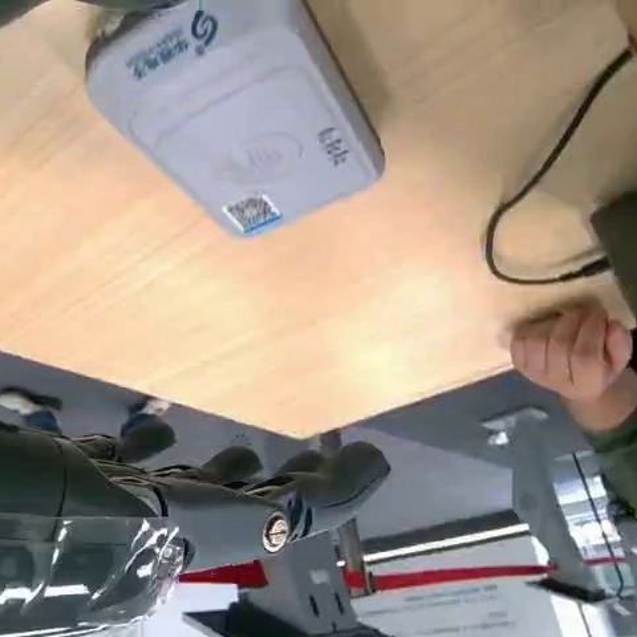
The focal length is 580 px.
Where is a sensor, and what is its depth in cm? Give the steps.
Pixel: (238, 112)
Edge pixels: (146, 155), (330, 55)
Apparent span = √((330 - 146)² + (155 - 55)²) = 209 px
True span ≈ 8.4 cm
Distance from the camera = focal length · true span / apparent span = 580 · 8.4 / 209 = 23.3 cm
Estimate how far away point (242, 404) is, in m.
0.607
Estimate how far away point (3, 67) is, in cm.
22.4
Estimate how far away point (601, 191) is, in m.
0.341
